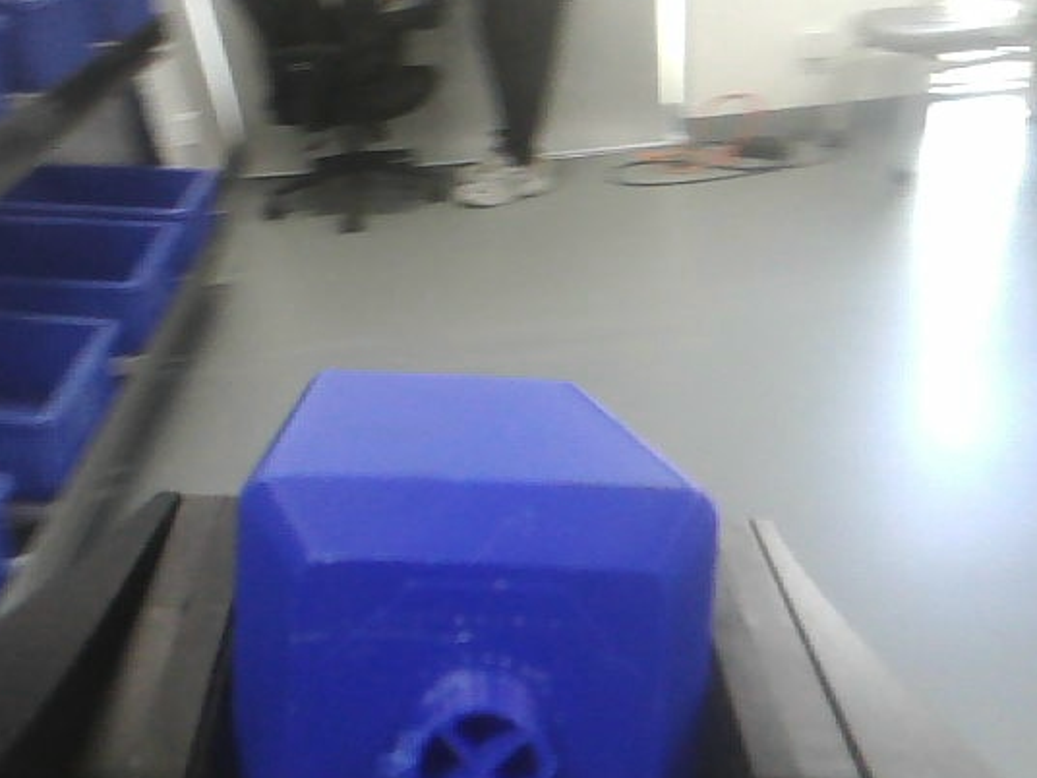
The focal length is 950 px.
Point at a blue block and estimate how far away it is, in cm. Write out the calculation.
Position in the image: (474, 581)
Edges: (236, 622), (708, 636)
Apparent span = √((708 − 236)² + (636 − 622)²) = 472 px
Actual span ≈ 4.3 cm
Distance = focal length × actual span / apparent span = 950 × 4.3 / 472 = 8.7 cm
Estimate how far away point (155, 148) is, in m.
2.661
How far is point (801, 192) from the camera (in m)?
2.865
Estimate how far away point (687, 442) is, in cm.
185.9
